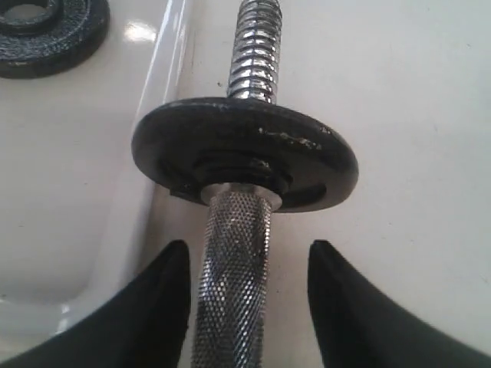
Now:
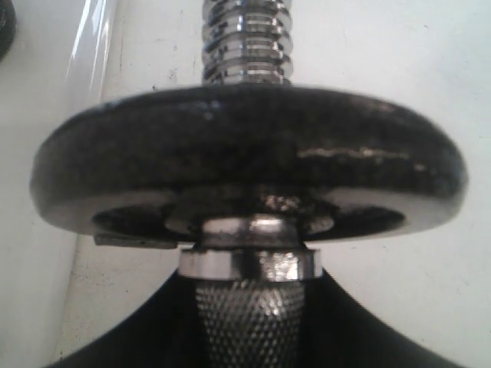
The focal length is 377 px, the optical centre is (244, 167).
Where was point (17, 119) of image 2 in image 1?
[108, 107]
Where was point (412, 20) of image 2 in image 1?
[459, 38]
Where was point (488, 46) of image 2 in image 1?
out of view
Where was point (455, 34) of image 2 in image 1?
out of view
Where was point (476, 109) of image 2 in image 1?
out of view
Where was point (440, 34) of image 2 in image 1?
[485, 52]
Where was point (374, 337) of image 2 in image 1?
on the gripper
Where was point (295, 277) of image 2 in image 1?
moved
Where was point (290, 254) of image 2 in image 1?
moved
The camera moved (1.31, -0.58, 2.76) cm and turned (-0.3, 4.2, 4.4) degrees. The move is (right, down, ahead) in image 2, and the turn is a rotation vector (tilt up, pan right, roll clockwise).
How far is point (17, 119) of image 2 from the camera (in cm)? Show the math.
Match in image 1: (108, 107)
Lens distortion: small
With the camera's turn undone = (108, 107) rotated by (0.3, -4.2, -4.4) degrees = (71, 115)
Disparity in x = 71 - 17 = 54 px
Pixels from centre = 71 - 244 = -173 px
Depth = (focal length × move right - pixels from centre × move ahead) / disparity = (377 × 1.31 - (-173) × 2.76) / 54 = (493.87 - (-477.48)) / 54 = 971.35 / 54 = 18.0 cm
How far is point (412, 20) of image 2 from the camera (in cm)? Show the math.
Match in image 1: (459, 38)
Lens distortion: small
With the camera's turn undone = (459, 38) rotated by (0.3, -4.2, -4.4) degrees = (414, 26)
Disparity in y = 26 - 20 = 6 px, too small to triangulate
Depth by eye ≈ 29.1 cm
